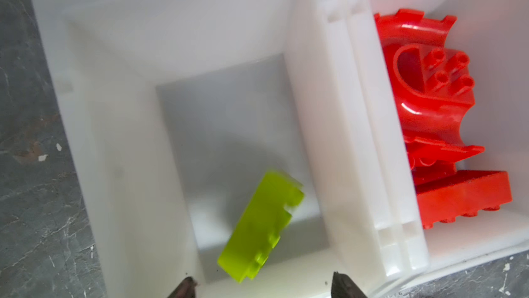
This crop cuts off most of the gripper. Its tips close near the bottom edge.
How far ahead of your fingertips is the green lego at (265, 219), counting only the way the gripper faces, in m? 0.037
